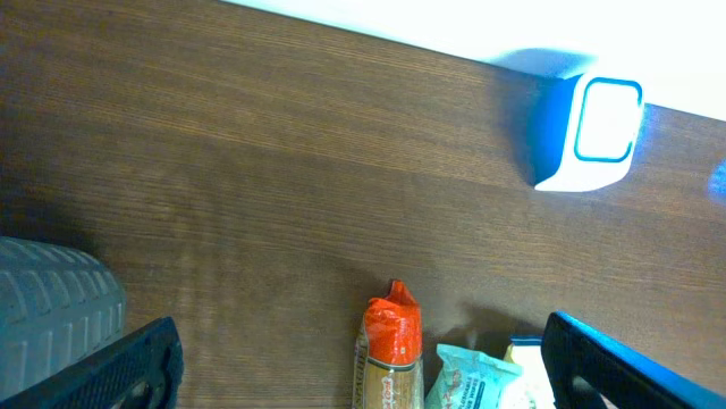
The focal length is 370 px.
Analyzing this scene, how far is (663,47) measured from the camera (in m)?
0.39

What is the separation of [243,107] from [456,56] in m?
0.26

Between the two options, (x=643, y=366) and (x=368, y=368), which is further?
(x=368, y=368)

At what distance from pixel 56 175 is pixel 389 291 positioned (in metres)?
0.34

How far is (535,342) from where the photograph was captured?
393mm

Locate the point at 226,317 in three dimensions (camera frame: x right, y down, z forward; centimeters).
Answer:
(-13.5, 11.0, 35.9)

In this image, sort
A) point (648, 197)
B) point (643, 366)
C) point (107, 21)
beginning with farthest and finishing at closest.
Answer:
point (648, 197)
point (107, 21)
point (643, 366)

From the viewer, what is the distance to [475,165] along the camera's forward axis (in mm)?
437

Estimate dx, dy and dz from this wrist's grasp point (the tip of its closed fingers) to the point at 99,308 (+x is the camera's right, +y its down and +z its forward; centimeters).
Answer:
(-20.0, 4.4, 18.1)

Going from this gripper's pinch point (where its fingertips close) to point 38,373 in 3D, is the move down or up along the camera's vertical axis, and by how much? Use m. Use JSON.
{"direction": "down", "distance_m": 0.055}

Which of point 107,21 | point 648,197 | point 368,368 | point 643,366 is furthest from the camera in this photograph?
point 648,197

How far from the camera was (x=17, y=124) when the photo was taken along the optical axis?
0.34 m

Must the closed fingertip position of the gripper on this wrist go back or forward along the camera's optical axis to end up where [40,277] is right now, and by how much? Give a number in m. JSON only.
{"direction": "forward", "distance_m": 0.124}

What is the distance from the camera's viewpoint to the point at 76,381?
66mm

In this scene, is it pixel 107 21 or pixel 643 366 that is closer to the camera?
pixel 643 366

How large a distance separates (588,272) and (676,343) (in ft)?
0.52

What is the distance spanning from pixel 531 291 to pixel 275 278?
29.6cm

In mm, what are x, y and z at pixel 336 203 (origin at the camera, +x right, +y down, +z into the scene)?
(-30, -2, 396)

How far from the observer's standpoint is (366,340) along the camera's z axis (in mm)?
343

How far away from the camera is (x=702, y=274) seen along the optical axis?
19.44 inches

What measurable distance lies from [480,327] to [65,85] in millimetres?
494

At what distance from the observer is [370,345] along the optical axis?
1.115 ft

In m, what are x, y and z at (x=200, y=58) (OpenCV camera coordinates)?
(-0.172, -0.153, 0.382)

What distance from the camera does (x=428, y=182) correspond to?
0.42 meters

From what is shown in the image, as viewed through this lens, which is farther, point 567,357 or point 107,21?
point 107,21

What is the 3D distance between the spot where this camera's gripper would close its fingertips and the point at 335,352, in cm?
30.7

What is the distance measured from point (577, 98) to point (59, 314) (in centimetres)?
46.9
